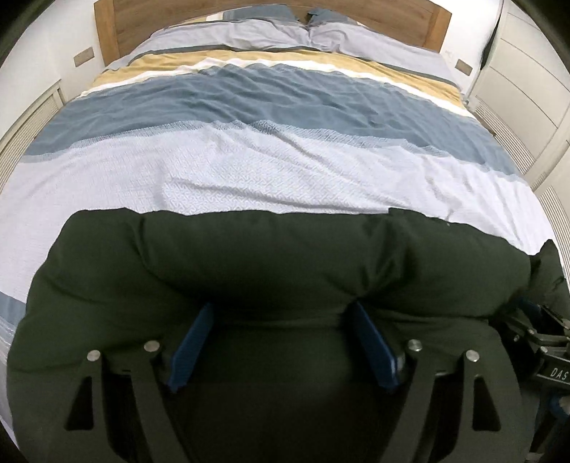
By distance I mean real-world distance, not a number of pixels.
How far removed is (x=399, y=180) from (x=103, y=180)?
41.4 centimetres

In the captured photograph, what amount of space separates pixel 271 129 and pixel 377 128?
184mm

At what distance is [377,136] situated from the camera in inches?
12.46

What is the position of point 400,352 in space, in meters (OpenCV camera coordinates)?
(0.042, 0.043, 0.063)

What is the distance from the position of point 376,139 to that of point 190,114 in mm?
311

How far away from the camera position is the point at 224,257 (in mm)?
94

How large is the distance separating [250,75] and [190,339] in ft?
1.706

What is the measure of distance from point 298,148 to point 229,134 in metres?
0.099

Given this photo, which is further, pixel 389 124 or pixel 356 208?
pixel 389 124

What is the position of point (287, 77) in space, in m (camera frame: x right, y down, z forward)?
(0.006, -0.347, 0.410)

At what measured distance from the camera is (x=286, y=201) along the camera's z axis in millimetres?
229

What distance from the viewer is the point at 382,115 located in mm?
361

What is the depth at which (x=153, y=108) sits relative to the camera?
0.335 m

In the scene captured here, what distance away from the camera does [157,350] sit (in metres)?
0.062

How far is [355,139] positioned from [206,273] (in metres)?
0.299

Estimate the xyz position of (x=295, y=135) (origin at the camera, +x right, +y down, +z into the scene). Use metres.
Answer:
(0.015, -0.136, 0.293)

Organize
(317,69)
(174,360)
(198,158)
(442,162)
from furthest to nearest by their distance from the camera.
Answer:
1. (317,69)
2. (442,162)
3. (198,158)
4. (174,360)

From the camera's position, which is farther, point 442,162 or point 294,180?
point 442,162

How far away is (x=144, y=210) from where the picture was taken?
0.210 meters

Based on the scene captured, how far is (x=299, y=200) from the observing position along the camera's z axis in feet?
0.758

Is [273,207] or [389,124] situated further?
[389,124]

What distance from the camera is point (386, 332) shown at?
0.077 metres

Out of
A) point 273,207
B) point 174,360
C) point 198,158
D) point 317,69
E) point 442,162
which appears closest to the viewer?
point 174,360
